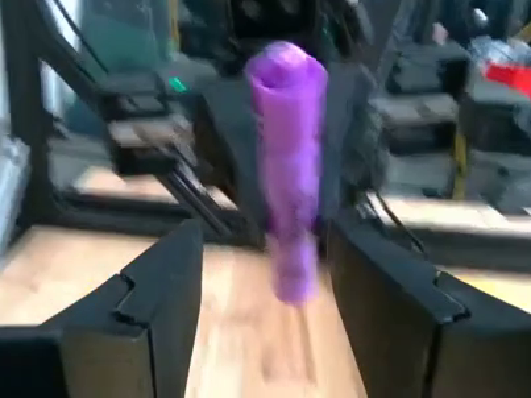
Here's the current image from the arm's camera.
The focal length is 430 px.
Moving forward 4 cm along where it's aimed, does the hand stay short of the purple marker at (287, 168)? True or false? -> false
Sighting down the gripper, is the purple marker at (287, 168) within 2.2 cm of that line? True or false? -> true
